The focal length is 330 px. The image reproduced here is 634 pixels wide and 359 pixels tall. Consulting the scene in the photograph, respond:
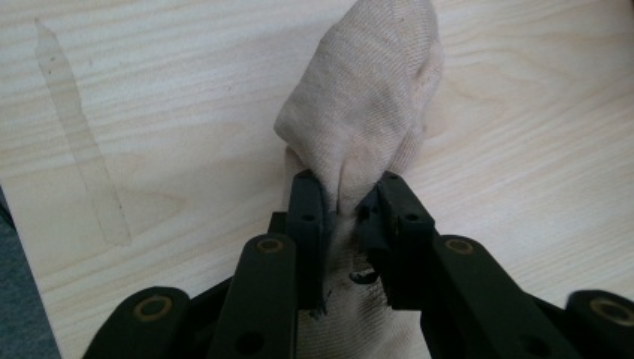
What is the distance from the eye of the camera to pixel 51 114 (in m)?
0.122

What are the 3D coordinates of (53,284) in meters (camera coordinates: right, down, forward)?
(-0.100, 0.040, 0.122)

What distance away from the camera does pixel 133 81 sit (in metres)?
0.127

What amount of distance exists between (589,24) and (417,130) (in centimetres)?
12.1

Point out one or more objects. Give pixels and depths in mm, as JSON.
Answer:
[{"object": "sock", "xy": [370, 105], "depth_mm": 93}]

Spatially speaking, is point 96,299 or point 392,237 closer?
point 392,237

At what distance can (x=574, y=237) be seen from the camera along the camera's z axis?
15.4 centimetres

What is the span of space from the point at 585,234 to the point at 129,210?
205mm

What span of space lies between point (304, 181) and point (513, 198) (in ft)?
0.360

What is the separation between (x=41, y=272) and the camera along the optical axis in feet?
0.398

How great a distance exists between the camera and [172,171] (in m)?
0.128

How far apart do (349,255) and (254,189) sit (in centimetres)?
5.4

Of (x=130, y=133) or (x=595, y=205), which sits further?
(x=595, y=205)

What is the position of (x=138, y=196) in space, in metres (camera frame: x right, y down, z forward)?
(-0.070, 0.007, 0.127)

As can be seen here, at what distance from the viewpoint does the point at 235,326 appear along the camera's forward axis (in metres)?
0.051

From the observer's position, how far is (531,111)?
0.151 m

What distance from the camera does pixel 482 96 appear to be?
0.485 feet
